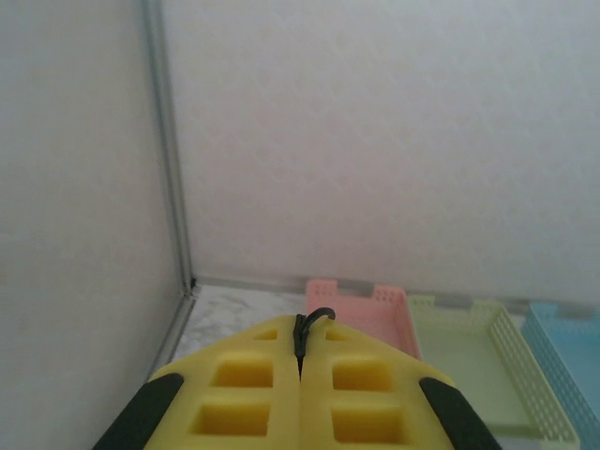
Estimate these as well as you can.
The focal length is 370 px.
Check the photo: how much farther is the spot at pixel (66, 384) than the spot at pixel (394, 394) in cm?
approximately 41.6cm

Which sits closer to the camera, the spot at pixel (299, 271) or the spot at pixel (147, 226), in this frame?
the spot at pixel (147, 226)

Say the depth of the spot at pixel (435, 267). Use cm.
approximately 83.5cm

Given 100cm, is the spot at pixel (498, 329) nearer the camera than that?
yes

Could you estimate how far the spot at pixel (543, 326) is from the camera in cm?
approximately 72.7cm

How far off is the spot at pixel (147, 226) from the spot at pixel (394, 394) in cm?
approximately 69.8cm

